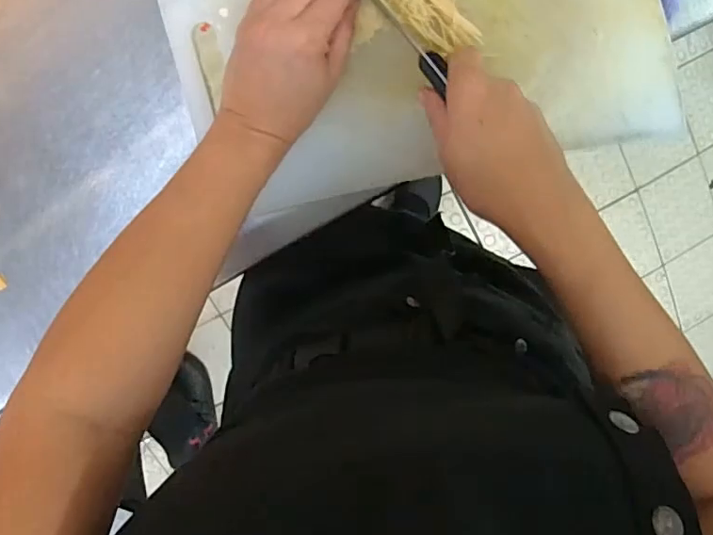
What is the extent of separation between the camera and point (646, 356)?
0.933ft

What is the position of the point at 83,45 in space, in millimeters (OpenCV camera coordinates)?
(-206, -179, 395)

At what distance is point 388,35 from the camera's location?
1.254 feet

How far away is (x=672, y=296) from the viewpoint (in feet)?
4.23

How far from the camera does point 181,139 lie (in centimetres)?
41.9

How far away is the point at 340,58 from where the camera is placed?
368 mm

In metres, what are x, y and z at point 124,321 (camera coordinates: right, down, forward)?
(-0.114, 0.026, 0.269)

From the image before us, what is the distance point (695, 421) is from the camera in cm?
27.4

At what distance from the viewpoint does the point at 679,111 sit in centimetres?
38.5

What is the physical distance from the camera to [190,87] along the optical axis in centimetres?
39.5

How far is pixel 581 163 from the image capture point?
4.035 ft
